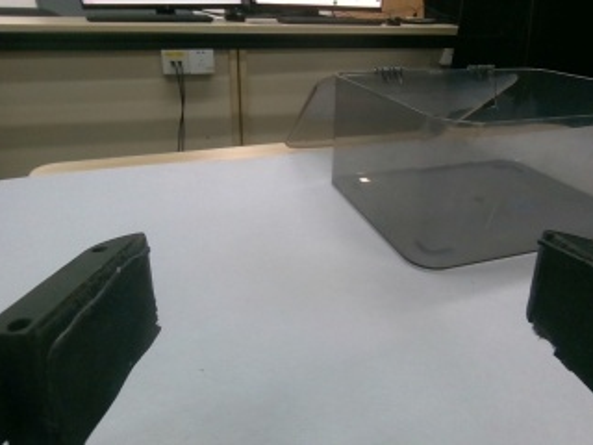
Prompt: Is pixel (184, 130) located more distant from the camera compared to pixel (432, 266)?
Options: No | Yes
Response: Yes

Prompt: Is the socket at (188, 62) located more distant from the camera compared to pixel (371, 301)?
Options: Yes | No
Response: Yes

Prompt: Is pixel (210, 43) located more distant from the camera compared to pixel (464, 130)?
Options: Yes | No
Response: Yes

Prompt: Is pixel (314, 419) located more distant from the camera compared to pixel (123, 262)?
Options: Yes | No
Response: Yes

